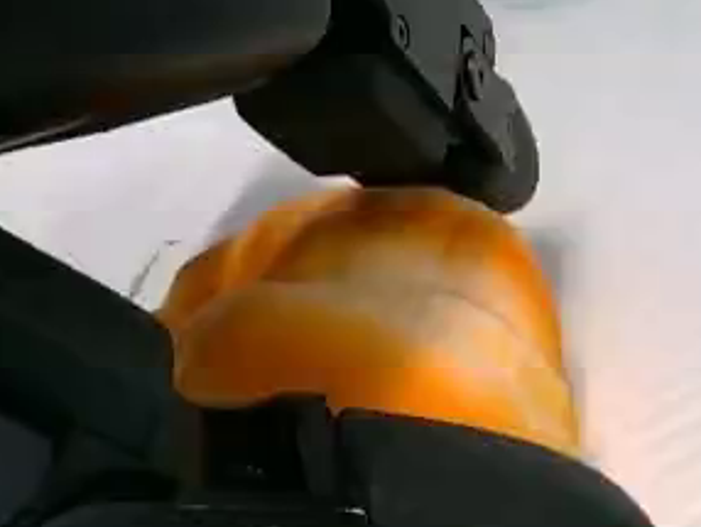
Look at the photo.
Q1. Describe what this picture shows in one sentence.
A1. A black robotic gripper is around a shiny golden-brown bread roll, with a pale white surface behind it.

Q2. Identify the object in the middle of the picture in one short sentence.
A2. It looks like a golden-brown piece of bread, such as a roll or bun.

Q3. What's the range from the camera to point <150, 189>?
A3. Roughly 9.9 inches.

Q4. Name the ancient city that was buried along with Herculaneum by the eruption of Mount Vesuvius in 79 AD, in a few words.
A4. Pompeii, in Italy

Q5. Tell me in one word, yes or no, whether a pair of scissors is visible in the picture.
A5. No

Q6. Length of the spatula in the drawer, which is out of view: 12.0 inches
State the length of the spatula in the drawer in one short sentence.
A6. The spatula in the drawer is 12.0 inches long.

